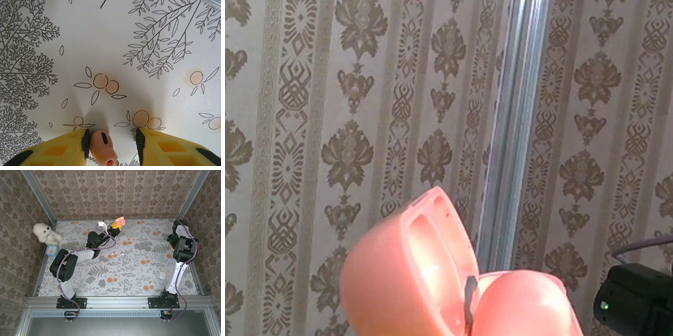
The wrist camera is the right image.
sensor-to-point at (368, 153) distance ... 0.566 m
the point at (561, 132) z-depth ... 0.721 m
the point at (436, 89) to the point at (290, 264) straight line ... 0.269 m
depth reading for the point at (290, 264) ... 0.509 m
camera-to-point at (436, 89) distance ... 0.637 m
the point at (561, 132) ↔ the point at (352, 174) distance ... 0.318 m
